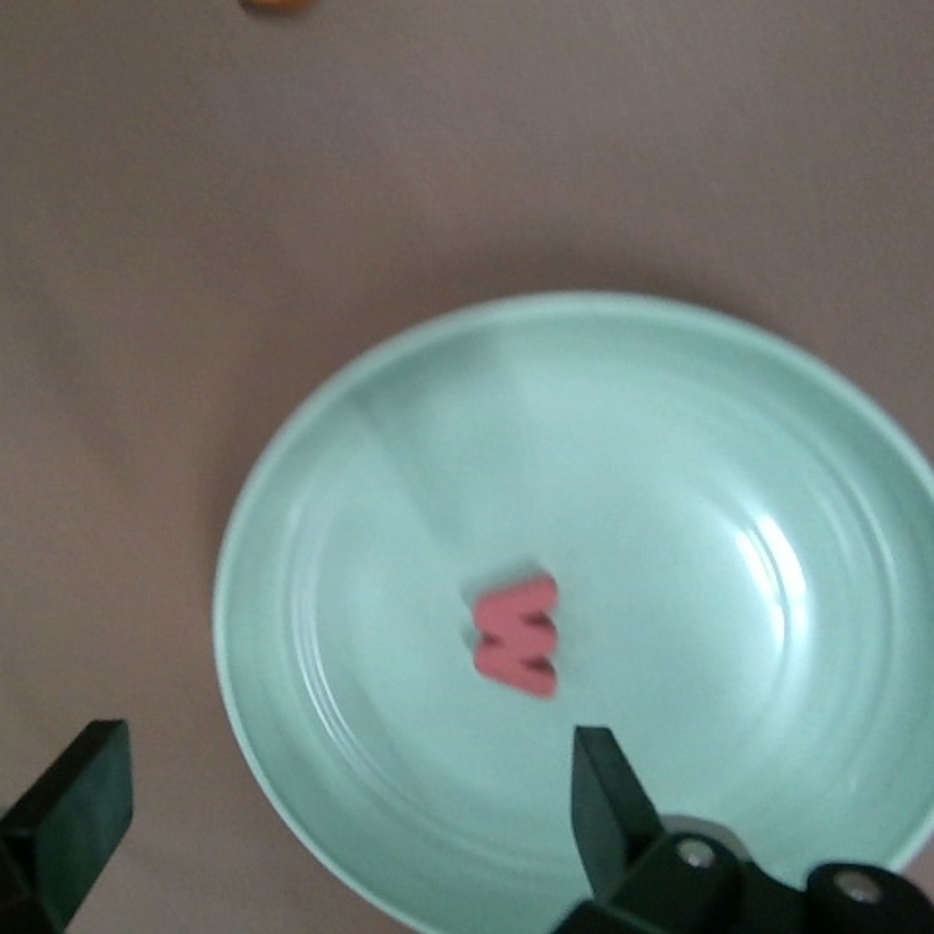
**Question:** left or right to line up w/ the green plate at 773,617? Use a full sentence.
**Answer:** With respect to the fingers, the green plate at 773,617 is located on the right.

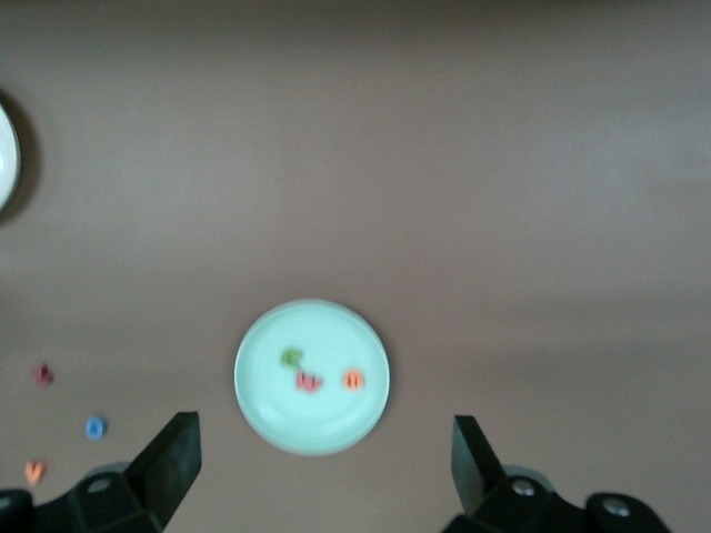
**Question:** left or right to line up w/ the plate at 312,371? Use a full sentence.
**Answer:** With respect to the fingers, the plate at 312,371 is located on the left.

